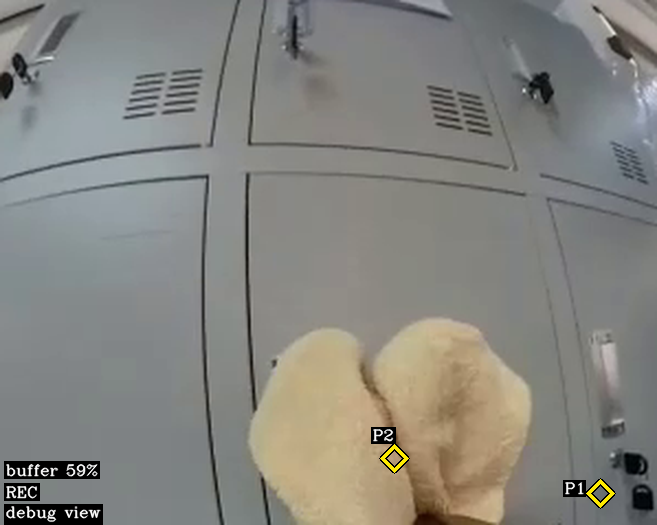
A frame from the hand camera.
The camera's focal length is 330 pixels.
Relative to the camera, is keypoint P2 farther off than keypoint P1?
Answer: no
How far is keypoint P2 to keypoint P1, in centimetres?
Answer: It comes to 29.9 centimetres.
